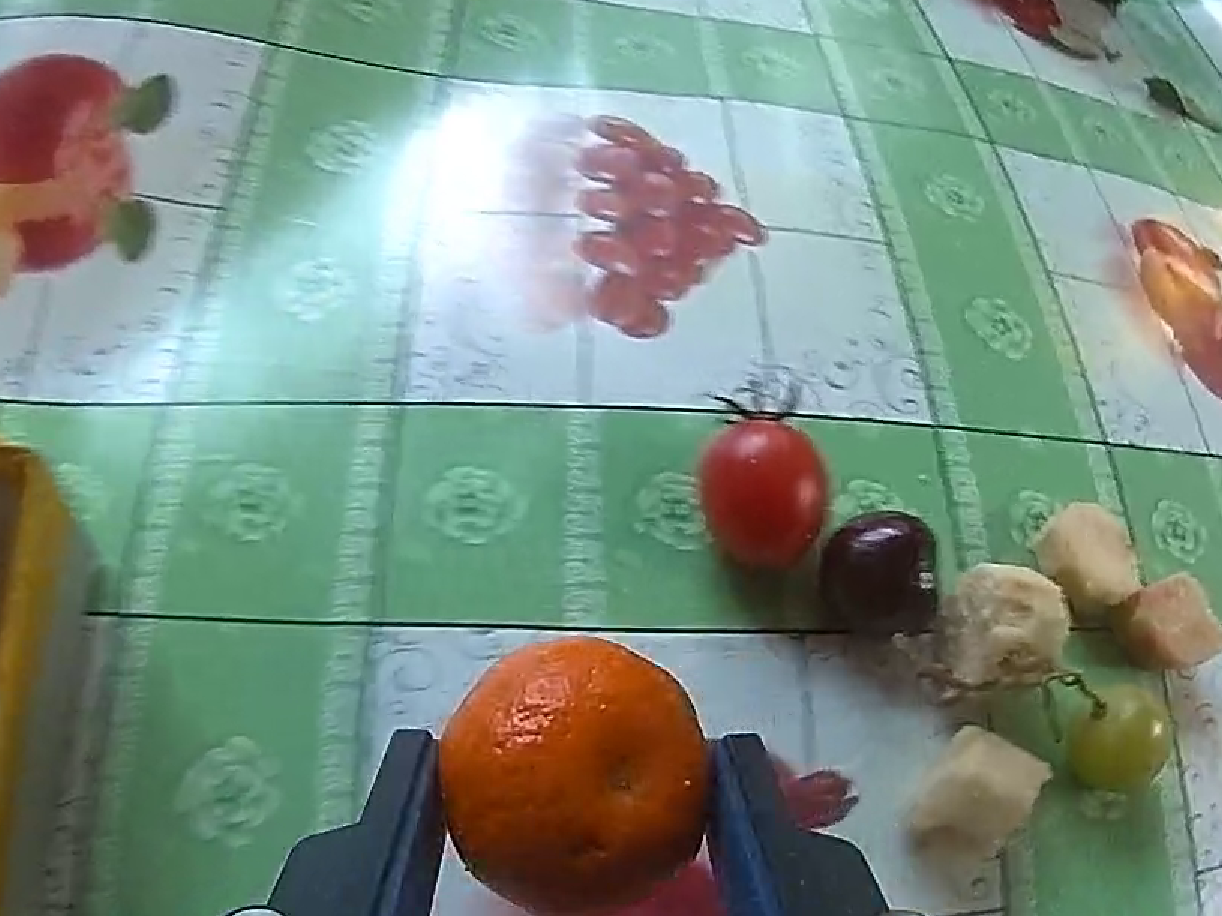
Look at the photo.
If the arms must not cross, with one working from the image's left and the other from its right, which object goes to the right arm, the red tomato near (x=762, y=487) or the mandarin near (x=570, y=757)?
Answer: the red tomato
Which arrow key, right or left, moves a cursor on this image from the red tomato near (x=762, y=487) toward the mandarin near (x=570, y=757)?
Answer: left
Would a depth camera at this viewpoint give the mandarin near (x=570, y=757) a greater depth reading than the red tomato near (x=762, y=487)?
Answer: no
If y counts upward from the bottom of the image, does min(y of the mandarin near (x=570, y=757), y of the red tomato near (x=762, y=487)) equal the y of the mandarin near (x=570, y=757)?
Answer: yes
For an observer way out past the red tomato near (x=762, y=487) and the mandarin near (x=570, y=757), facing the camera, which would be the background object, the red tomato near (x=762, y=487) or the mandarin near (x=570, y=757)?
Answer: the mandarin
